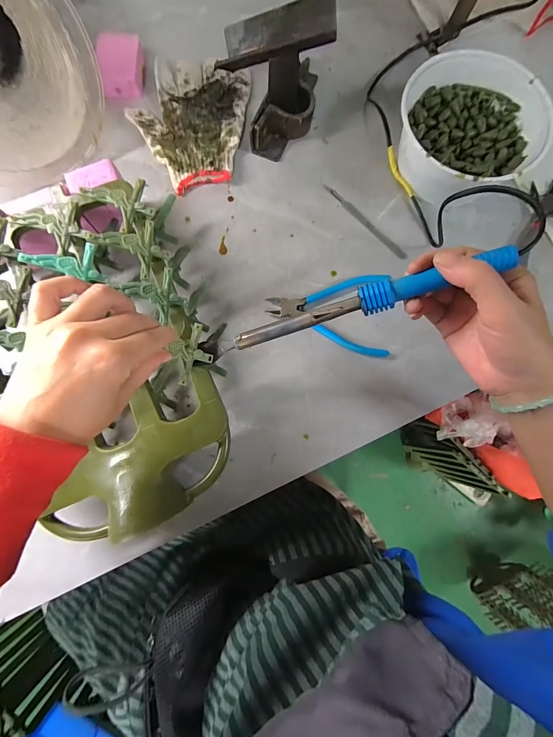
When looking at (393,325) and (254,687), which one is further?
(393,325)

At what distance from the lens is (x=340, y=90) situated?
441 mm

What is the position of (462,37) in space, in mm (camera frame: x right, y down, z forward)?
(266, -474, 455)

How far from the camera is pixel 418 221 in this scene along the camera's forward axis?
407 mm

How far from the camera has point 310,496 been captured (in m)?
0.458

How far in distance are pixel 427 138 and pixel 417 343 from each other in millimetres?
255

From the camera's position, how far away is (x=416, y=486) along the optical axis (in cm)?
106.6

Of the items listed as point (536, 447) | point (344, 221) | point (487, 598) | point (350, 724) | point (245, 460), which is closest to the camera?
point (350, 724)

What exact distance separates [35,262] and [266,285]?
23.0 cm

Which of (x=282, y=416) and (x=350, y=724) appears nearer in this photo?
(x=350, y=724)

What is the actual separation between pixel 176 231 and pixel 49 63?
0.222 metres

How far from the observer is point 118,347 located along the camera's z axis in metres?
0.214

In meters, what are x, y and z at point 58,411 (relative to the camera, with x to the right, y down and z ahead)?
(-0.137, 0.027, 0.200)

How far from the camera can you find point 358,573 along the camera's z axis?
0.338 meters

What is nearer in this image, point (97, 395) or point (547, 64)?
point (97, 395)

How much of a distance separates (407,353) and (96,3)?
660 mm

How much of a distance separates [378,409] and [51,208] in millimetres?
404

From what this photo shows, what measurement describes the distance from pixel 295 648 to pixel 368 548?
162 mm

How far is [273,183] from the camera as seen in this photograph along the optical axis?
0.414 metres

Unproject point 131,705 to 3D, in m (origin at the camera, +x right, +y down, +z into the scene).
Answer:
(-0.186, 0.435, 0.409)

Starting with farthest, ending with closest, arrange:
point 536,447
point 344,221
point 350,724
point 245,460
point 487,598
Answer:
point 487,598 → point 344,221 → point 245,460 → point 536,447 → point 350,724

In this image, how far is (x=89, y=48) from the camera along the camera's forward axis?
1.078ft

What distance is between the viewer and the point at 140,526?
0.898 ft
